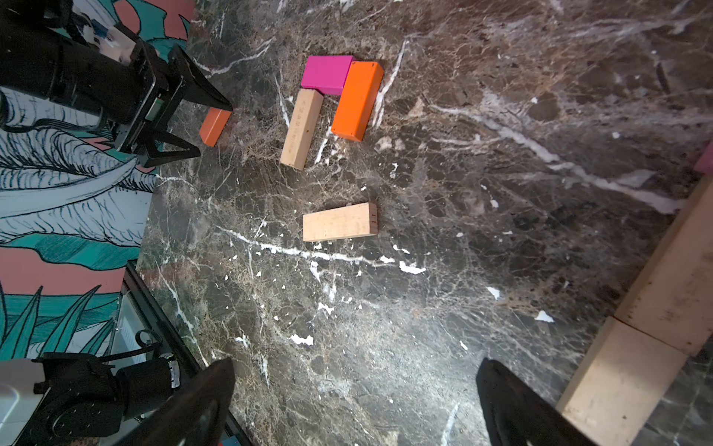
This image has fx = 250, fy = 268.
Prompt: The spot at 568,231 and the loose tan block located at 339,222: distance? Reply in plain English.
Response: Just about 6.2 inches.

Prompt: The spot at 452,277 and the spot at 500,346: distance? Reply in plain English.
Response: Just about 1.9 inches.

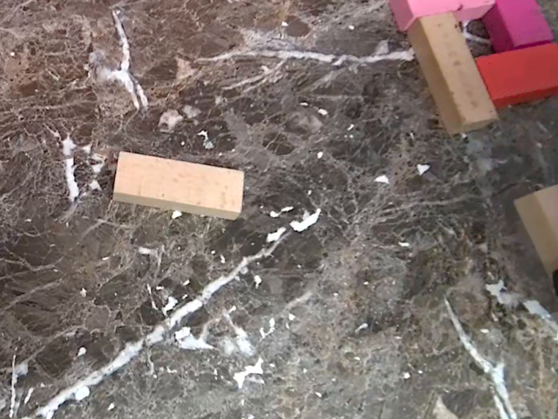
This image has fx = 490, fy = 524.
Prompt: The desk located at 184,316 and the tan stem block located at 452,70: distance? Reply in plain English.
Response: Just about 9.0 inches.

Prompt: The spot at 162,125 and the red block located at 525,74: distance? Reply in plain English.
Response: Just about 9.3 inches.

